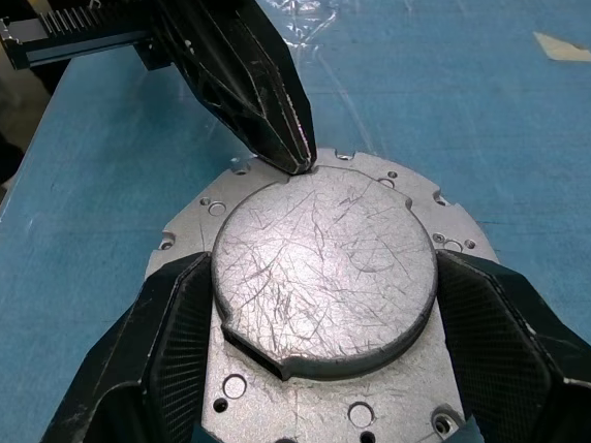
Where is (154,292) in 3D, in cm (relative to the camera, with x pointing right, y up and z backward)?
(-2.7, -1.4, -7.7)

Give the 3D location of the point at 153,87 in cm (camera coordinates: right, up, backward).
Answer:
(-7.2, 6.8, -20.6)

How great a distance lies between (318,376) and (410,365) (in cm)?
2.0

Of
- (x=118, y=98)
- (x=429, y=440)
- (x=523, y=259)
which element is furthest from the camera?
(x=118, y=98)

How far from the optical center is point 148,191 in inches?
6.54

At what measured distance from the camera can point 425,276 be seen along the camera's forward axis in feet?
0.311

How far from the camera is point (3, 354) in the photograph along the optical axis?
125 millimetres

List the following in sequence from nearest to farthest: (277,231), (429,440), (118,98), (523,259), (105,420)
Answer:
(105,420), (429,440), (277,231), (523,259), (118,98)

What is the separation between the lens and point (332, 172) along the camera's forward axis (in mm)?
116

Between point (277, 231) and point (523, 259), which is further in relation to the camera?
point (523, 259)

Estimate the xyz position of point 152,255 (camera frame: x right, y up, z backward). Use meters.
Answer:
(-0.037, -0.009, -0.105)

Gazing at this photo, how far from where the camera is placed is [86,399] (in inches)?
2.25

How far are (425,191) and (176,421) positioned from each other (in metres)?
0.088

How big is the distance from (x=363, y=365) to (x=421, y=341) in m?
0.016

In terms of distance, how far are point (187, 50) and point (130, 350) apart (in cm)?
9.1

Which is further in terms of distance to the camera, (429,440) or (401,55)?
(401,55)

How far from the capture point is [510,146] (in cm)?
18.3

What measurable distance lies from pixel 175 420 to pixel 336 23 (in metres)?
0.236

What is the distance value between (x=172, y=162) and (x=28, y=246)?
6.4 cm

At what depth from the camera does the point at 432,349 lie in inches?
3.51

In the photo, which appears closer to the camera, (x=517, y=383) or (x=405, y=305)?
(x=517, y=383)

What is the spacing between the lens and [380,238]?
3.99 inches

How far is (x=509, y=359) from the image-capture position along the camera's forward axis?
7.0 cm
